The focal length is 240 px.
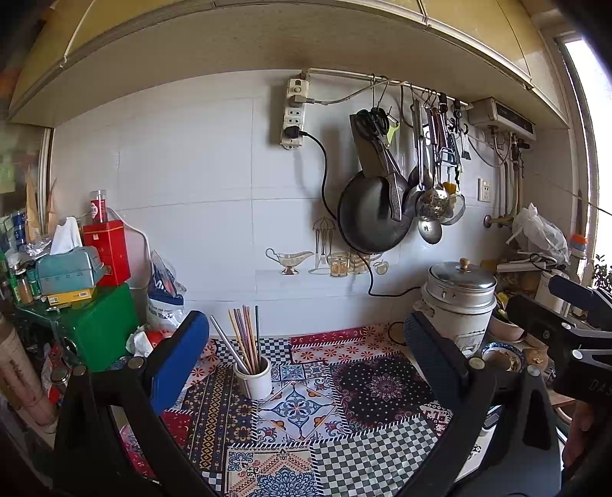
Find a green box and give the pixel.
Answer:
(103, 325)

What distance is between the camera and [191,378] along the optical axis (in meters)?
0.523

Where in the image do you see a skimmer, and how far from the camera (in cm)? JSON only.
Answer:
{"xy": [432, 199], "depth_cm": 57.8}

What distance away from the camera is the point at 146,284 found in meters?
0.617

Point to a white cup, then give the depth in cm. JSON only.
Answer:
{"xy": [254, 377], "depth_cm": 46.2}

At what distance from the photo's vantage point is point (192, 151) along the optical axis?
557mm

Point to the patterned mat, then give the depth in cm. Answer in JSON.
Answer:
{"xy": [344, 401], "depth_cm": 48.1}

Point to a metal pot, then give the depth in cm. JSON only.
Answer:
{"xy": [459, 298], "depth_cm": 51.4}

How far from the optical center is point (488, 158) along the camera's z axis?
67.2 cm

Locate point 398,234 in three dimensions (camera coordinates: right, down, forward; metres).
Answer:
(0.254, -0.032, 0.615)

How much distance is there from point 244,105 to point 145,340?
0.684m

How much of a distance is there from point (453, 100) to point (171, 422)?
1.184m

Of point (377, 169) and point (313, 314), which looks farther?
point (313, 314)

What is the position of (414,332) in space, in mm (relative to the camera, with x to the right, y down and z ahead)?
(51, 41, 97)

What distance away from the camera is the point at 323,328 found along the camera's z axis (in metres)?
0.726

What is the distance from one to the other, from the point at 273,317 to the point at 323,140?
540 millimetres

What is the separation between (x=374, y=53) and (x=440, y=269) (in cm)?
62.1

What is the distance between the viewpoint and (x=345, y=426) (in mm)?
403

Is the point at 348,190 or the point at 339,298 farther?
the point at 339,298

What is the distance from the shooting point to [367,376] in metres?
0.568

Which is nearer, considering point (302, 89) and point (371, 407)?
point (371, 407)

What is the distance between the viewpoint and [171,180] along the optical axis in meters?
0.567

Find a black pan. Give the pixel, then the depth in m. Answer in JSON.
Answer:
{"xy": [373, 214], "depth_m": 0.572}
